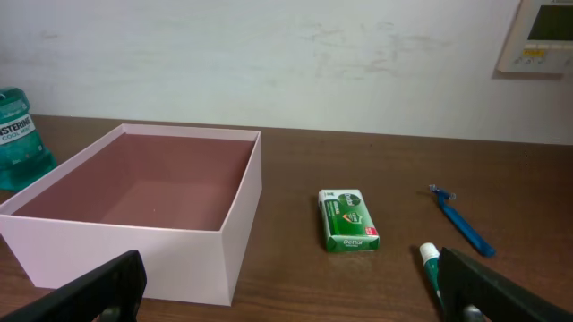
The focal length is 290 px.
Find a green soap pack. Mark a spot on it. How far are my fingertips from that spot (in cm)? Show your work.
Where the fingertips would meet: at (283, 266), depth ≈ 9.5 cm
Green soap pack: at (351, 233), depth ≈ 31.3 cm
Ahead = object depth − fingertip depth = 31.3 − 9.5 = 21.8 cm
Right of the fingertips ≈ 7.3 cm
Down from the fingertips ≈ 4.4 cm
Total distance = √(ahead² + right² + down²) = √(21.8² + 7.3² + 4.4²) = 23.4 cm
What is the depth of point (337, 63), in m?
0.56
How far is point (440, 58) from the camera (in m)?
0.54
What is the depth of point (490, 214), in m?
0.39
